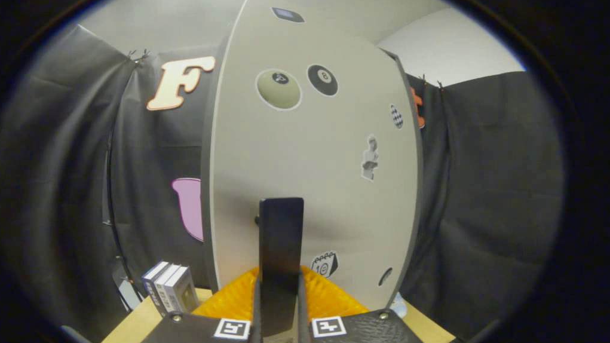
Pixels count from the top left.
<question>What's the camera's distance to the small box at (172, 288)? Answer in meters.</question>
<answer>about 0.36 meters</answer>
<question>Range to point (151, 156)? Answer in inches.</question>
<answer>about 23 inches</answer>
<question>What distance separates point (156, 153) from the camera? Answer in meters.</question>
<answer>about 0.59 meters</answer>
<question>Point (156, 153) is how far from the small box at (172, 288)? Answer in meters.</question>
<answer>about 0.56 meters</answer>
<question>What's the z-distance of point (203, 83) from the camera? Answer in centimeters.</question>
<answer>about 64 centimeters</answer>
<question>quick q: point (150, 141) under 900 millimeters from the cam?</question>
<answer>yep</answer>
